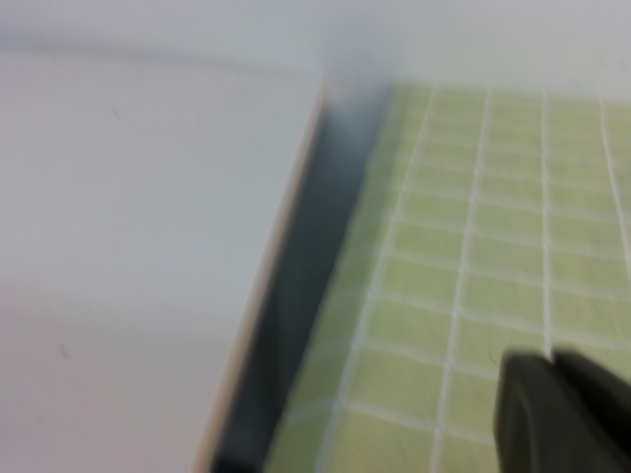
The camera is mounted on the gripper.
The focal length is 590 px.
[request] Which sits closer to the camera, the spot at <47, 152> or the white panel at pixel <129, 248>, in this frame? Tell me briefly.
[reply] The white panel at pixel <129, 248> is closest.
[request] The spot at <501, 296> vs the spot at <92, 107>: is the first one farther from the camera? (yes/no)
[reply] no
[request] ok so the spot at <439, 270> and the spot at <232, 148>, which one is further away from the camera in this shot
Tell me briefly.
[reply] The spot at <232, 148>, it's more distant.
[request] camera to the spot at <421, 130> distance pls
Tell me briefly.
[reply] Roughly 468 mm from the viewpoint.
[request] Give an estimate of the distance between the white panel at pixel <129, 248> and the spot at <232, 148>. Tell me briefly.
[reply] Around 128 mm.
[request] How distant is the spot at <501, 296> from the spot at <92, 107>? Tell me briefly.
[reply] Roughly 362 mm in a straight line.
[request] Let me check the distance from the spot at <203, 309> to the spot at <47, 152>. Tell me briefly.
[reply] approx 209 mm
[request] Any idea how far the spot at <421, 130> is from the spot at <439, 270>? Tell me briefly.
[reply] It's about 162 mm.
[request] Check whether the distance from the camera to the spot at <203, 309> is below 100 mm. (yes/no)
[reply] no
